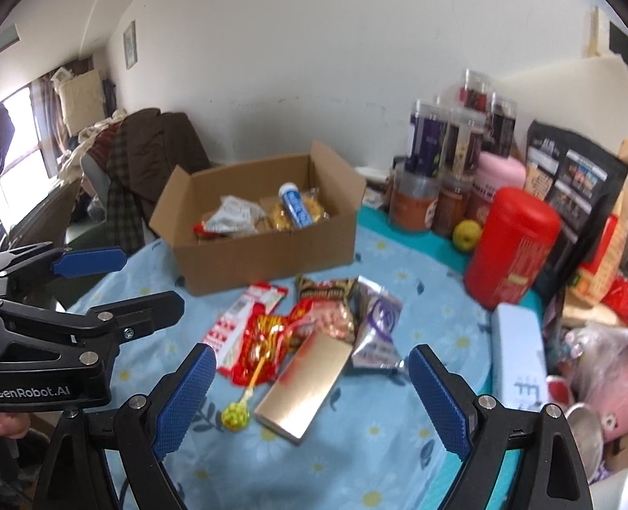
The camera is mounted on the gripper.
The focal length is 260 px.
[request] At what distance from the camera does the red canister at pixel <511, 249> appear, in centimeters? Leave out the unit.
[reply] 24
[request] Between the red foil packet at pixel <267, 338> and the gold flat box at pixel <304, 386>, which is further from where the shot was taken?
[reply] red foil packet
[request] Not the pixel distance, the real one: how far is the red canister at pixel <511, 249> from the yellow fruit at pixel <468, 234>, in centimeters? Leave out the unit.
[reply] 13
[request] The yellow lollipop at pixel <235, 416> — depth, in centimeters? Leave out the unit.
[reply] 19
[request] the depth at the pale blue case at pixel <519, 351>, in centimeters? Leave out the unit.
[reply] 21
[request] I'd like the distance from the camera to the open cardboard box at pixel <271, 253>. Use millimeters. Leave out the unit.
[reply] 315
